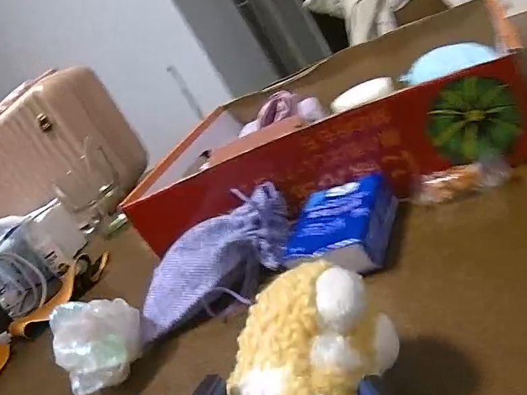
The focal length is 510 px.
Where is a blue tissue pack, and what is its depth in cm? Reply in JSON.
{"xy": [345, 223], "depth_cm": 28.3}
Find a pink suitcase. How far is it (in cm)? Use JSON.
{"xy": [30, 141], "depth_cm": 66.0}
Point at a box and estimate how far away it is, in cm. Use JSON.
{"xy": [413, 132], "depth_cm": 29.0}
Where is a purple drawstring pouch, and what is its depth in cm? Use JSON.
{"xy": [214, 262], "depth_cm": 31.9}
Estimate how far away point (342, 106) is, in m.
0.457
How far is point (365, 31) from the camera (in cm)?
106.6
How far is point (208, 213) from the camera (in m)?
0.376
